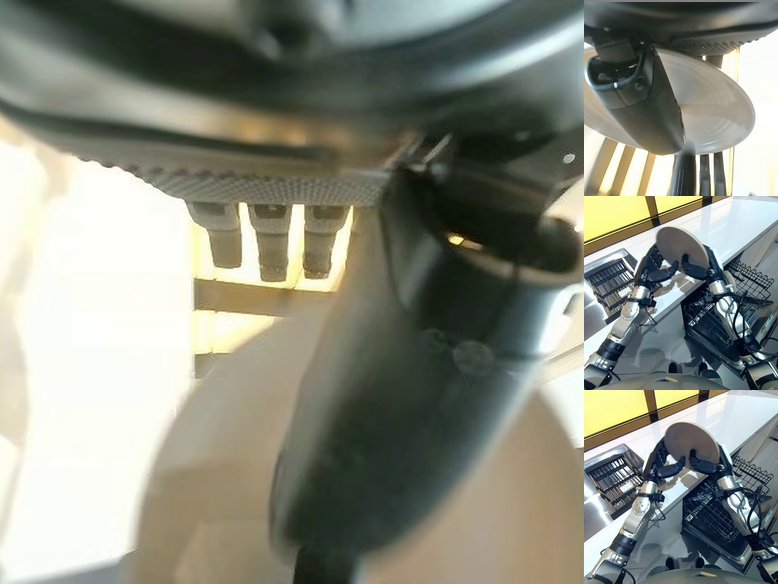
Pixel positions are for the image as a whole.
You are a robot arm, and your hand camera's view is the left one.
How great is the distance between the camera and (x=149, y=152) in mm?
64

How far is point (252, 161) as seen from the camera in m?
0.065

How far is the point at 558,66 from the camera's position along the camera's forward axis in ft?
0.144

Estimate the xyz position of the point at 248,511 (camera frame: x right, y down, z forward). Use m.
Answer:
(-0.013, 0.068, 0.114)

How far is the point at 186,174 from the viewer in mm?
72

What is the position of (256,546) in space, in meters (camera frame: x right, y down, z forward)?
(-0.011, 0.076, 0.109)

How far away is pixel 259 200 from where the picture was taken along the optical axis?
0.085 meters

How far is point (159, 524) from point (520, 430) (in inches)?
5.00

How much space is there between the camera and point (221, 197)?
8.4cm

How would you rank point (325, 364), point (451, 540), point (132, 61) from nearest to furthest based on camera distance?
point (132, 61) < point (325, 364) < point (451, 540)

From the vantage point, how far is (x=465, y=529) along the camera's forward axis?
0.387 feet

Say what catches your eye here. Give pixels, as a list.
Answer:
- plate [209,488]

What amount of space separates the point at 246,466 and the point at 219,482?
1.0 cm

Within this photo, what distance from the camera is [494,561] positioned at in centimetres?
11.5

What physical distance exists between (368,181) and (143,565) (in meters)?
0.131

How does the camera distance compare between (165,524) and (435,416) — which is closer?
(435,416)

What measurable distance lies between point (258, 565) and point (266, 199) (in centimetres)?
10.5

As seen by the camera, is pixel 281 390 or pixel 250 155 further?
pixel 281 390
